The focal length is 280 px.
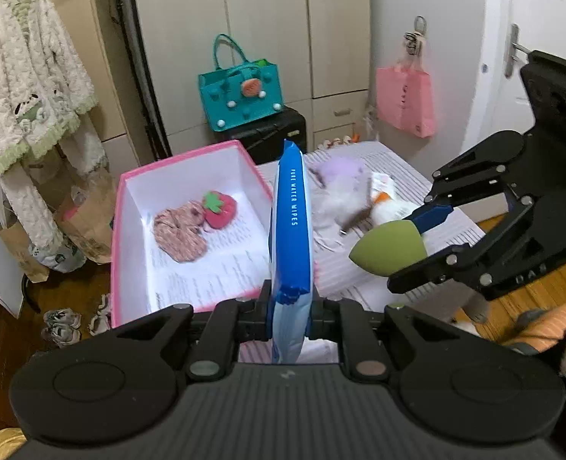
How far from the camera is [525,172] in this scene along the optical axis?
0.137 meters

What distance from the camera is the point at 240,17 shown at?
34.25 inches

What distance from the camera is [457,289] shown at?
34.5cm

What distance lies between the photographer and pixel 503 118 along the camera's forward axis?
82.3cm

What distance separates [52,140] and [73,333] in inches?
32.49

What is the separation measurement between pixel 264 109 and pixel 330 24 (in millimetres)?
542

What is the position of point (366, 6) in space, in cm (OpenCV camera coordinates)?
(39.7, -105.6, 99.2)

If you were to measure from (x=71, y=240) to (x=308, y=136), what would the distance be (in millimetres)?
1242

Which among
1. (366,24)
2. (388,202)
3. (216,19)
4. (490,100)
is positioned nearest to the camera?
(388,202)

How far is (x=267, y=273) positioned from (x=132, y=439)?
352mm

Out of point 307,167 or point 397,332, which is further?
point 307,167

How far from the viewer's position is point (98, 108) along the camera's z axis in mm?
958

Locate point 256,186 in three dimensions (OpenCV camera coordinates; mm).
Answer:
(-39, -62, 403)

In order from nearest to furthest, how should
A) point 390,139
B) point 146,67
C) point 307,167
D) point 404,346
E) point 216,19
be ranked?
1. point 404,346
2. point 307,167
3. point 146,67
4. point 216,19
5. point 390,139

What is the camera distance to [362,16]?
40.33 inches

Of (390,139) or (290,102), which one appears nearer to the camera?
(290,102)

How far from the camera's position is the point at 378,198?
0.416 m

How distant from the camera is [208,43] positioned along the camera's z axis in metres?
0.896

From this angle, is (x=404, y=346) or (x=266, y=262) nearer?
(x=404, y=346)

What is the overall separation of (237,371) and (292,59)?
1282mm

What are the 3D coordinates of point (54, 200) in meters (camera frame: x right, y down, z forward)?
(-1.108, -0.128, 1.042)

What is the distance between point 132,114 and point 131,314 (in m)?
1.199

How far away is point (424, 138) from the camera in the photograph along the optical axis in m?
1.078
